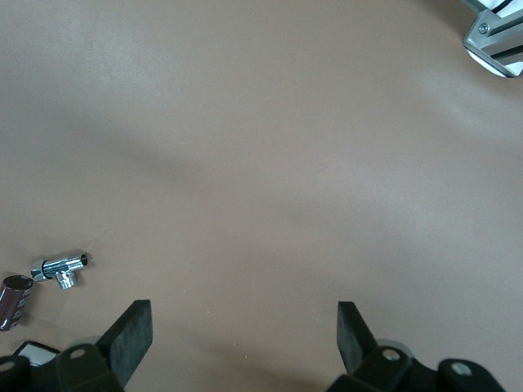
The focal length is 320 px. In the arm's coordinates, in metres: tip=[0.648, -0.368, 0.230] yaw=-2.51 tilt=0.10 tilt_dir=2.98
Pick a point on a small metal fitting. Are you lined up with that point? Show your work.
Small metal fitting: pixel (60, 269)
Going straight down, the gripper lands at: (242, 219)
Offset right in the image ~ -0.219 m
Offset up in the image ~ -0.049 m
Image right, in the arm's axes = (cos(yaw), sin(yaw)) = (cos(-2.51), sin(-2.51)) = (-0.807, -0.590)
Image up, in the arm's axes = (-sin(yaw), cos(yaw)) = (0.590, -0.807)
Move = offset right * image right + offset up * image up = -0.219 * (-0.807, -0.590) + (-0.049) * (0.590, -0.807) = (0.148, 0.169) m
Goal = tip + move = (0.648, -0.368) + (0.148, 0.169) = (0.796, -0.199) m
Distance to move = sqrt(0.148**2 + 0.169**2) = 0.225 m
Lined up (within 0.02 m)? 0.225 >= 0.02, so no
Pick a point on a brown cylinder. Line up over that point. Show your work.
Brown cylinder: pixel (15, 289)
Going straight down, the gripper lands at: (242, 219)
Offset right in the image ~ -0.272 m
Offset up in the image ~ -0.070 m
Image right, in the arm's axes = (cos(yaw), sin(yaw)) = (cos(-2.51), sin(-2.51)) = (-0.807, -0.590)
Image up, in the arm's axes = (-sin(yaw), cos(yaw)) = (0.590, -0.807)
Move = offset right * image right + offset up * image up = -0.272 * (-0.807, -0.590) + (-0.070) * (0.590, -0.807) = (0.178, 0.217) m
Goal = tip + move = (0.648, -0.368) + (0.178, 0.217) = (0.826, -0.151) m
Distance to move = sqrt(0.178**2 + 0.217**2) = 0.281 m
Lined up to begin with (within 0.02 m)? 0.281 >= 0.02, so no
